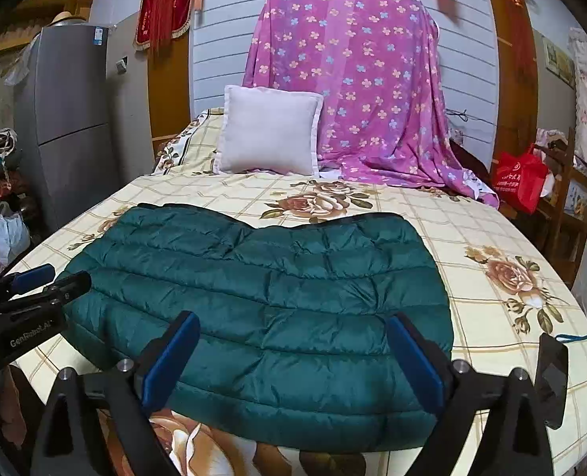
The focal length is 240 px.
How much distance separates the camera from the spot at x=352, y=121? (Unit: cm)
97.6 centimeters

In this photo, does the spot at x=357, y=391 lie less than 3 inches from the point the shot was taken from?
no

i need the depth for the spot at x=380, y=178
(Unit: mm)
960 millimeters

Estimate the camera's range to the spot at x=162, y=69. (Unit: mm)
1071 millimeters

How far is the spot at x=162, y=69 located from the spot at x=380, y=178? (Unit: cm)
142.7 centimeters

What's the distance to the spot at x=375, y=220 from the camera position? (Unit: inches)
11.3 inches

